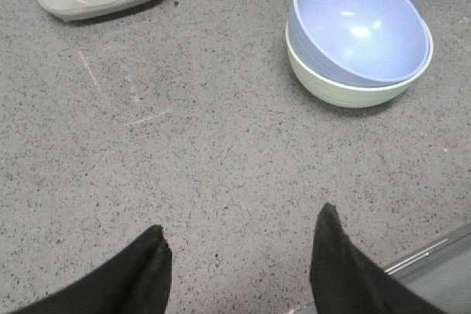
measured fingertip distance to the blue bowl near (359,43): 13.8 in
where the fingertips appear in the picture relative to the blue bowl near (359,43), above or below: below
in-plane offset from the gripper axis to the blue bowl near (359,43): right by 4.8 in and up by 2.2 in
